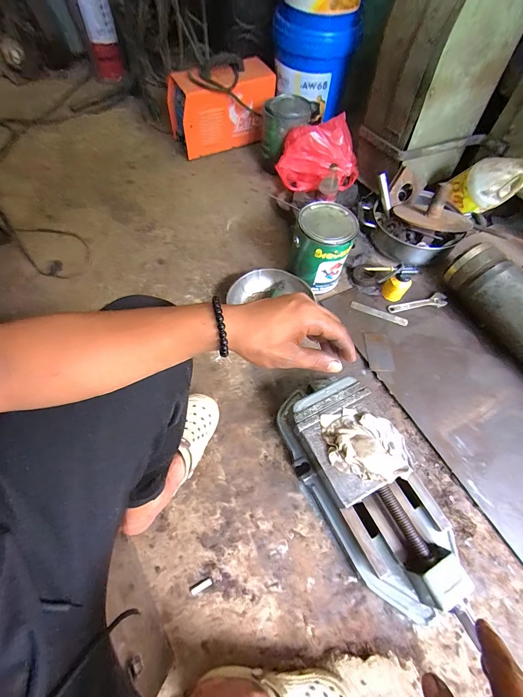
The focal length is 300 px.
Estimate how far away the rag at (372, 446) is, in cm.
60.6
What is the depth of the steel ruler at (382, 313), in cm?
87.5
